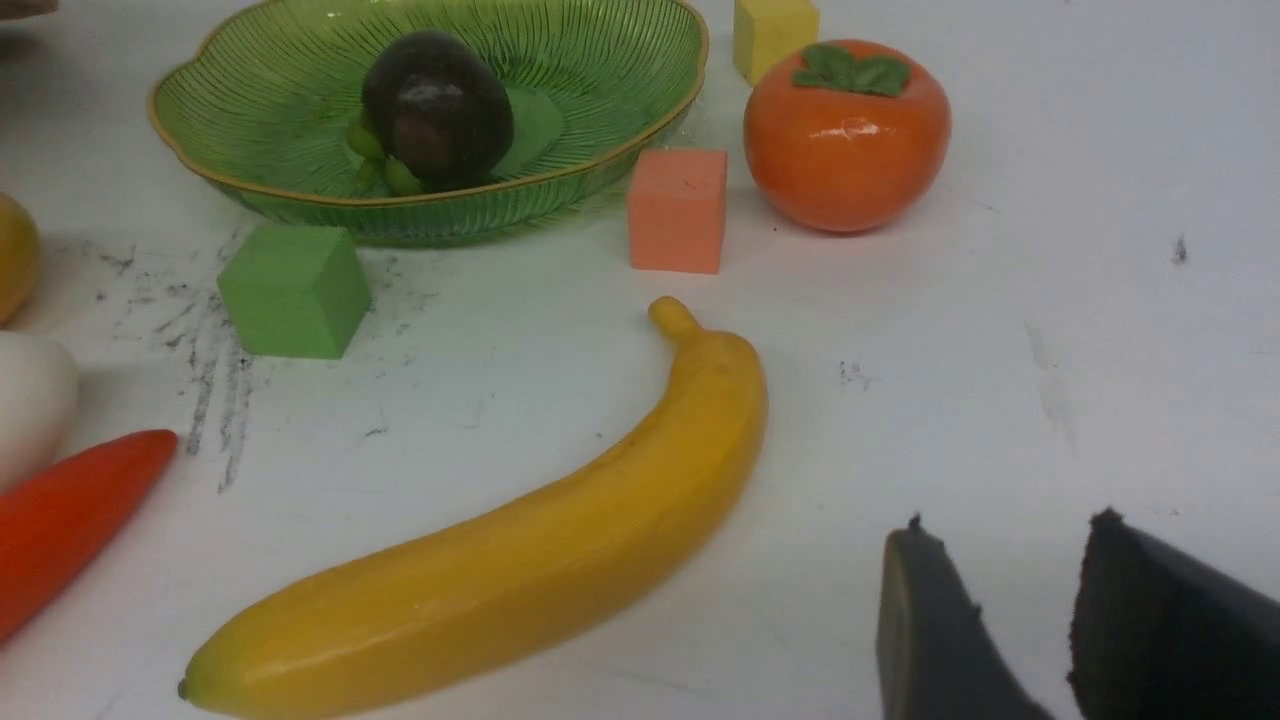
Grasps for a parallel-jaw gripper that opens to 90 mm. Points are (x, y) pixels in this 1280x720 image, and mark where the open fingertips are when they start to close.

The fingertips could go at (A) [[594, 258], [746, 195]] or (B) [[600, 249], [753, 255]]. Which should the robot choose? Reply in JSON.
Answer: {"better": "B", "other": "blocked"}

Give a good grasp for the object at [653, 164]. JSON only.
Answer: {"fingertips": [[610, 241], [745, 258]]}

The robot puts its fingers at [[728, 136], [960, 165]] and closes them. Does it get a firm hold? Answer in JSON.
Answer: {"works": true}

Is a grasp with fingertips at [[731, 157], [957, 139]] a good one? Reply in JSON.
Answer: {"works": true}

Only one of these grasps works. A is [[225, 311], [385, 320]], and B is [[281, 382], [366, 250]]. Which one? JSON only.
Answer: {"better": "A", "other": "blocked"}

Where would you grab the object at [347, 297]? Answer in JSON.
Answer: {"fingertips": [[223, 320], [376, 320]]}

